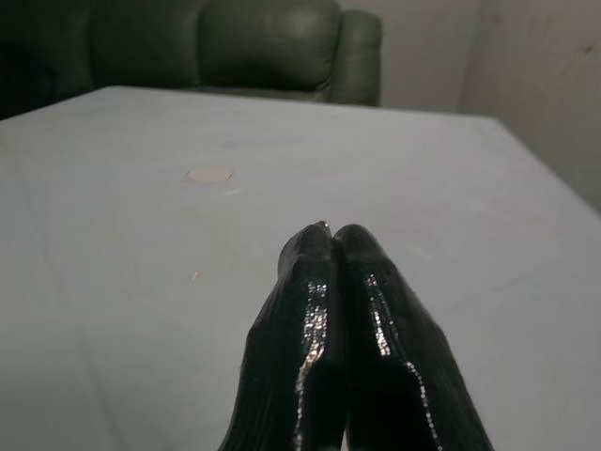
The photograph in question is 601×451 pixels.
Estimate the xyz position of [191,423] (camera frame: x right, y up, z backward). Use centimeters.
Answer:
(-4.6, -8.7, -16.3)

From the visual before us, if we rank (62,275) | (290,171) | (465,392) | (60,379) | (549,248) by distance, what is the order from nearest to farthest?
(465,392)
(60,379)
(62,275)
(549,248)
(290,171)

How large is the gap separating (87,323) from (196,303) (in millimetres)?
60

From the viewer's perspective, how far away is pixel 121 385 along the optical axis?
0.179 metres

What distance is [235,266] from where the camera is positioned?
26.6 cm

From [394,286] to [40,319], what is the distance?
0.732 ft

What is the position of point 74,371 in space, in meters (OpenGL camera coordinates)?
(-0.109, -0.074, -0.185)

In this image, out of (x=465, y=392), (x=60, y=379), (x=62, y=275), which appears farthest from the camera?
(x=62, y=275)

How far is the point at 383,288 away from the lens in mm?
67

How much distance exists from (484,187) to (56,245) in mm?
403

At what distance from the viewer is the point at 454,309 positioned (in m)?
0.235

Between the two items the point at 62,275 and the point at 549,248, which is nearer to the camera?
the point at 62,275

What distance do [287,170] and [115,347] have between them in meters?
0.268

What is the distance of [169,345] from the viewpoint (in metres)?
0.201

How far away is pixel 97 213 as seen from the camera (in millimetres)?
323

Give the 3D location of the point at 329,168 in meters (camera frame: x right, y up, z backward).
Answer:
(0.034, 0.058, -0.431)

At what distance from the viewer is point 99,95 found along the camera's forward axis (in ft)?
2.928

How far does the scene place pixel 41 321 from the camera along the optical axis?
213 millimetres

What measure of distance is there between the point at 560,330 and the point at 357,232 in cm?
20.3

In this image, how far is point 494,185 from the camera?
1.362 ft

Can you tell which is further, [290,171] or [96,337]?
[290,171]

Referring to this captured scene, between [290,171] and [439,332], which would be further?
[290,171]
